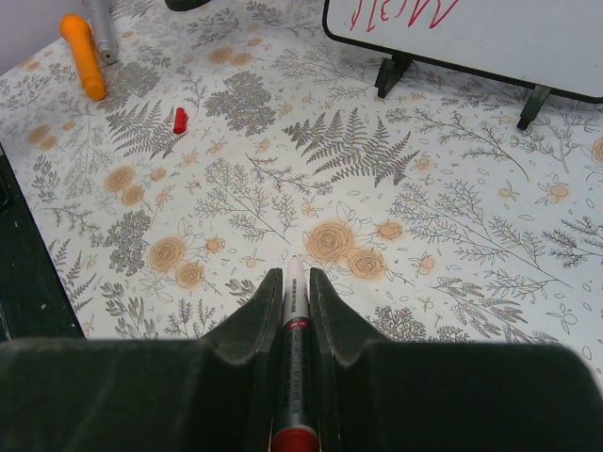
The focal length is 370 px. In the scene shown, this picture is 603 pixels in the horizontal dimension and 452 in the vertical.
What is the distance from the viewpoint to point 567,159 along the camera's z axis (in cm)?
32.9

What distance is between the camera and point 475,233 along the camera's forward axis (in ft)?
1.035

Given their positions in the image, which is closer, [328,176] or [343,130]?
[328,176]

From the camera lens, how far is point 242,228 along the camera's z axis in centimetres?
37.7

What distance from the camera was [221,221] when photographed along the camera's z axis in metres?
0.388

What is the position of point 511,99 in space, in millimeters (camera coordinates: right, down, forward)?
(215, -135, 377)

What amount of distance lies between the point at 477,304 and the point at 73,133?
571 mm

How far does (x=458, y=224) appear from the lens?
323 millimetres

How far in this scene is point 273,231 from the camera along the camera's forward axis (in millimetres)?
367

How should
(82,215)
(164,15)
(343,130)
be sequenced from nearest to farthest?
(343,130) → (82,215) → (164,15)

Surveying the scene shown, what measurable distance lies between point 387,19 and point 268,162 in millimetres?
194

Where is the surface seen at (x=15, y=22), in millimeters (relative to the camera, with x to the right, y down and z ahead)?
(-536, -390, 688)

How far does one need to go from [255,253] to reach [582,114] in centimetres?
33.9

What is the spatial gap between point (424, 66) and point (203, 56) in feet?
1.065

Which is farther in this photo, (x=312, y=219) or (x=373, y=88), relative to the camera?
(x=373, y=88)

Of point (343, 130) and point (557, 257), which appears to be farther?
point (343, 130)

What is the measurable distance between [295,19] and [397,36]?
0.226 m

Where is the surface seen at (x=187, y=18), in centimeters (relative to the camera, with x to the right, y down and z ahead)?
(-19.5, -36.4, 62.9)

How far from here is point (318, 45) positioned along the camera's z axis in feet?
1.643

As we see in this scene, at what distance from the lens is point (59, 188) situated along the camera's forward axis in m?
0.481

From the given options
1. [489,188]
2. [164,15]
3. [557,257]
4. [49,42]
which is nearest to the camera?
[557,257]

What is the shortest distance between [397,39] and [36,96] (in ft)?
1.967

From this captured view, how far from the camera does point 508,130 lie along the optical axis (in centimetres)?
35.9
